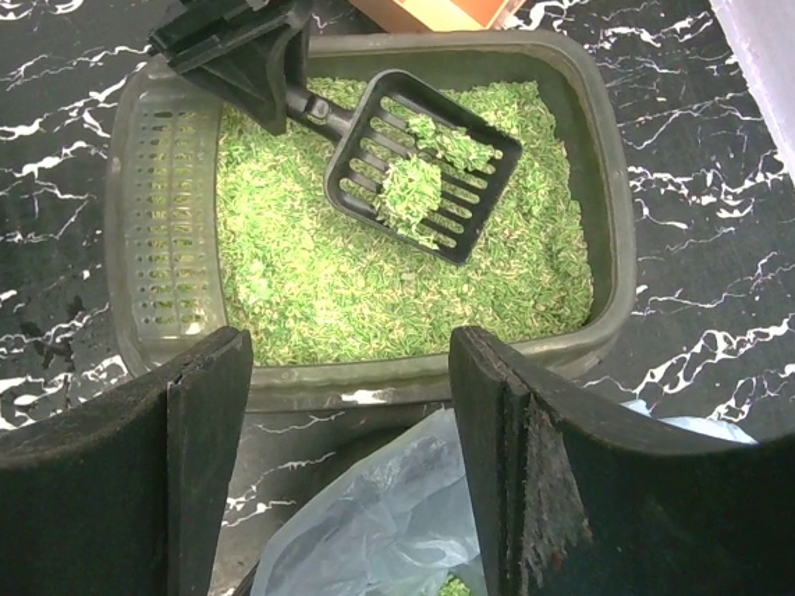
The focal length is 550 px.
Query: how much do we shift the wrist sideways to center the fingers on the litter box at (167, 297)
[A] 11.4 cm to the left
[B] 11.4 cm to the right
Result: A
Query: Still short of the litter box after the jaws advance 26 cm straight ahead?
[A] No
[B] Yes
Result: A
